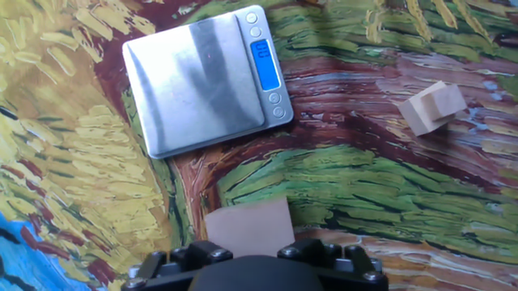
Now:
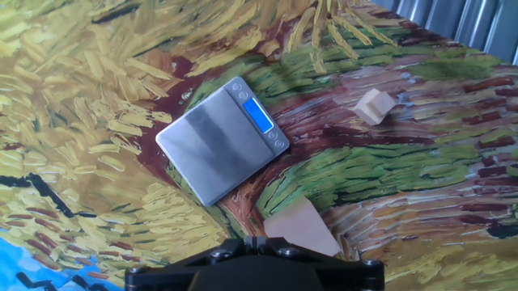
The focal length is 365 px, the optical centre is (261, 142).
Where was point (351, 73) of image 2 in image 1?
[414, 57]
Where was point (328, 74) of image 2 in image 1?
[381, 46]
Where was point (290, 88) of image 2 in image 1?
[323, 46]
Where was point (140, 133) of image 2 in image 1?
[110, 37]
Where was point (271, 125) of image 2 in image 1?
[278, 84]
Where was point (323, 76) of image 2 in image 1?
[374, 47]
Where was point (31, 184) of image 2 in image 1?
out of view
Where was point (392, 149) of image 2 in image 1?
[435, 180]
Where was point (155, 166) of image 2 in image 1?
[111, 84]
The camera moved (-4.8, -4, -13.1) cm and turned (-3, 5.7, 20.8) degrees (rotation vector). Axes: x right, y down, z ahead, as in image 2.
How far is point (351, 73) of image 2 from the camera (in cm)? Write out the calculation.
Match in image 1: (414, 57)
Lens distortion: small
With the camera's turn undone = (414, 57) rotated by (3, -5.7, -20.8) degrees = (333, -2)
Parallax in y = -2 - 73 = -75 px
Pixels from centre = -2 - 142 = -144 px
Depth = (focal length * move down - pixels from centre * move ahead) / parallax = (365 * (-4) - (-144) * (-13.1)) / (-75) = (-1460 - 1886.4) / (-75) = -3346.4 / (-75) = 44.6 cm
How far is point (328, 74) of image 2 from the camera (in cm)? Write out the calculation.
Match in image 1: (381, 46)
Lens distortion: small
With the camera's turn undone = (381, 46) rotated by (3, -5.7, -20.8) degrees = (300, -2)
Parallax in y = -2 - 74 = -76 px
Pixels from centre = -2 - 142 = -144 px
Depth = (focal length * move down - pixels from centre * move ahead) / parallax = (365 * (-4) - (-144) * (-13.1)) / (-76) = (-1460 - 1886.4) / (-76) = -3346.4 / (-76) = 44.0 cm
